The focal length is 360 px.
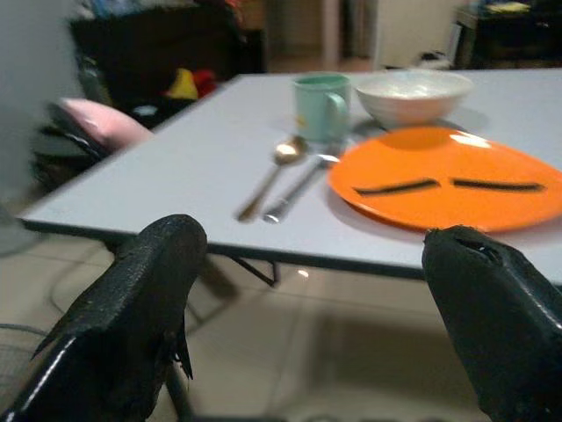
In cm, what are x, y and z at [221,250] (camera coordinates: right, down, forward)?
(-5.7, 3.4, 32.3)

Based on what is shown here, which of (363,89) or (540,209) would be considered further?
(363,89)

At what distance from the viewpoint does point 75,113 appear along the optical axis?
873 mm

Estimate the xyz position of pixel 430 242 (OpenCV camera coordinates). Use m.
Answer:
(0.040, 0.008, 0.097)

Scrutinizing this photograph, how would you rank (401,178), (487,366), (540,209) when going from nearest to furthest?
1. (487,366)
2. (540,209)
3. (401,178)

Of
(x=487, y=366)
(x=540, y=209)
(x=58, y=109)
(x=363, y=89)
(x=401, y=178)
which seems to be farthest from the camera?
(x=58, y=109)

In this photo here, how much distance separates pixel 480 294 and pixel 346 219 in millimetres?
263

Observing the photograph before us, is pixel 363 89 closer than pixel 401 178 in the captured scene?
No

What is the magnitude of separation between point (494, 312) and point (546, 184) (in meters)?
0.345

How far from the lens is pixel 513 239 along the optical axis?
11.42 inches

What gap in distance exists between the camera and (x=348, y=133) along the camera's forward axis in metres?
0.517

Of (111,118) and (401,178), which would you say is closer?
(401,178)

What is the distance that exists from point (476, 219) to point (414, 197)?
6.3cm

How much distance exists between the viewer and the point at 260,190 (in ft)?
1.302

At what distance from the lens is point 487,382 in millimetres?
73

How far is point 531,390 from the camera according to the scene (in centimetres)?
6.2

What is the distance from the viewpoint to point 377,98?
461 millimetres

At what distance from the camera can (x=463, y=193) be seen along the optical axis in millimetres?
351

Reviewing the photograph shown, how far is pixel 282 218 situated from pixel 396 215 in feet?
0.347

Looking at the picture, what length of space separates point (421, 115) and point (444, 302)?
1.406ft

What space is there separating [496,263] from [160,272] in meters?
0.068

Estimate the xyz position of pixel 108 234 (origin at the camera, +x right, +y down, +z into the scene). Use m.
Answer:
(-0.178, 0.022, 0.362)

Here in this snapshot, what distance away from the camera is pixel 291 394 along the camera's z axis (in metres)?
0.876
